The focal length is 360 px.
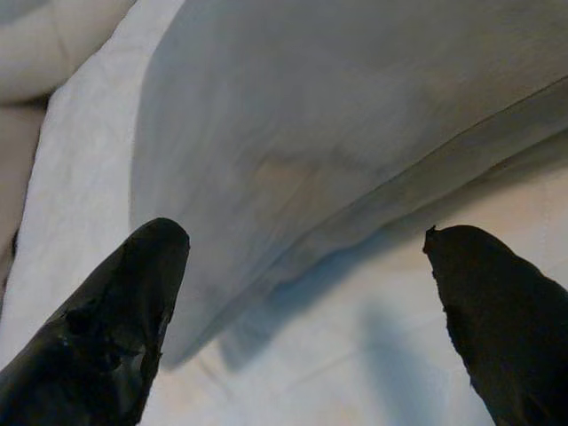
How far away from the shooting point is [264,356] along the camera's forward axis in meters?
0.232

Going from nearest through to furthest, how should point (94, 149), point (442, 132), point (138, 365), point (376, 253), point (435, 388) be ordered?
point (138, 365)
point (442, 132)
point (435, 388)
point (376, 253)
point (94, 149)

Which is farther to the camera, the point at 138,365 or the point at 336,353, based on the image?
the point at 336,353

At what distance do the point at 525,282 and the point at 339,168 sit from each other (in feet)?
0.259

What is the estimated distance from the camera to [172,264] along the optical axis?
0.295ft

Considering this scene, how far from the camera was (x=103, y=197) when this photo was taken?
456 millimetres

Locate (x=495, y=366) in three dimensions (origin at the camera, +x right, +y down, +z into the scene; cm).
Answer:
(4.2, 3.1, 7.1)

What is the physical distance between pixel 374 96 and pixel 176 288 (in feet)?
0.304

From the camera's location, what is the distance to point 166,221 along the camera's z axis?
101 mm

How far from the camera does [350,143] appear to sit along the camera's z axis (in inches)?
5.29

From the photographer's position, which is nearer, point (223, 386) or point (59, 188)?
point (223, 386)

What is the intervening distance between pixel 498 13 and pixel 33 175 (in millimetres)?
835

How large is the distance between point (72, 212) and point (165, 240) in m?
0.477

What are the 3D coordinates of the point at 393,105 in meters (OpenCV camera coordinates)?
(0.038, -0.037, 0.125)

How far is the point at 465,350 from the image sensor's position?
0.272 ft

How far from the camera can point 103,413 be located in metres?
0.059

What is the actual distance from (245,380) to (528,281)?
0.661 feet

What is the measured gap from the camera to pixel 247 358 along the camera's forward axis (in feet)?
0.781

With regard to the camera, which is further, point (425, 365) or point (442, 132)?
point (425, 365)

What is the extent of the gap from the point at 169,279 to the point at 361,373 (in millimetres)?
148

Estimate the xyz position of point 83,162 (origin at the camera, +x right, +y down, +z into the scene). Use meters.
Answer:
(-0.315, -0.075, 0.558)

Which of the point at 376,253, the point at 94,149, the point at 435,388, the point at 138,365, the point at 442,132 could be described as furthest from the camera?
the point at 94,149

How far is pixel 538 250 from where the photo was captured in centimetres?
16.7
